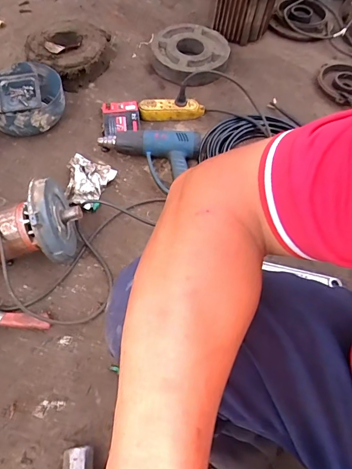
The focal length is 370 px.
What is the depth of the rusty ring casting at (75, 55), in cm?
119.8
